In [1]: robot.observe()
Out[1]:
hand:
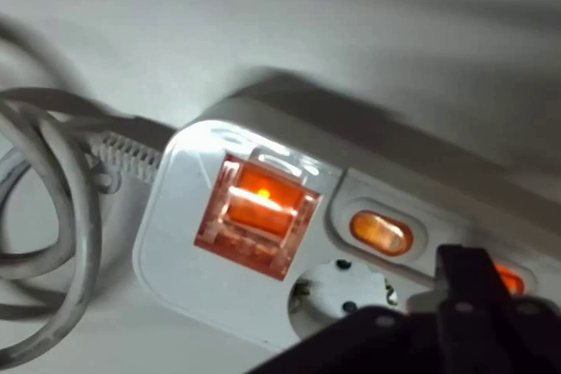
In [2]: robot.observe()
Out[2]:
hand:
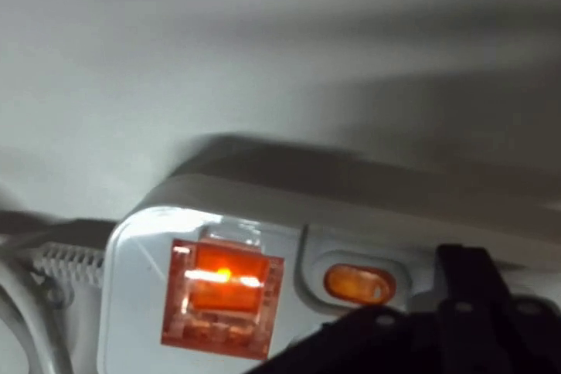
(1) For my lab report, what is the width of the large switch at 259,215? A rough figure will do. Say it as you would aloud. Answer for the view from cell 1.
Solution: three centimetres
